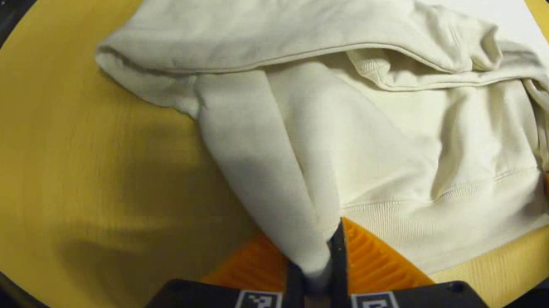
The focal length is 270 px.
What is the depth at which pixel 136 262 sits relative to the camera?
140 millimetres

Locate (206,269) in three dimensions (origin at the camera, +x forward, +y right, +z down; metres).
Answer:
(0.139, -0.042, 0.078)

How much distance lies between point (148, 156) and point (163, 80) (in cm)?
6.2

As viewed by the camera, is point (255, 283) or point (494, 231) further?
point (494, 231)

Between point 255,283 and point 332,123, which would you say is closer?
point 255,283

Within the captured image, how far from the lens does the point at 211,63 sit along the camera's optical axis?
0.536 feet

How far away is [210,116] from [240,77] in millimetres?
35

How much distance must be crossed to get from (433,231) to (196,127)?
0.545 feet

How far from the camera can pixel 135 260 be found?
0.140 meters

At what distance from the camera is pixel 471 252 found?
134 millimetres

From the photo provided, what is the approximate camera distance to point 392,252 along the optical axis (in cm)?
10.1

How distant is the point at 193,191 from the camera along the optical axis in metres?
0.155

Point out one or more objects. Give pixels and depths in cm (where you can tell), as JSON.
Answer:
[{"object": "cream garment", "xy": [363, 79], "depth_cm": 17.5}, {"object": "round wooden table", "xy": [65, 178]}]

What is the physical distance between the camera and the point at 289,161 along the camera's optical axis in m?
0.137

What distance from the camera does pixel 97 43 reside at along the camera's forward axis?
215 millimetres

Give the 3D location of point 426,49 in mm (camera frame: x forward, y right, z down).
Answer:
(151, 106, -82)

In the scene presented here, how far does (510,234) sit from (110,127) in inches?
12.20
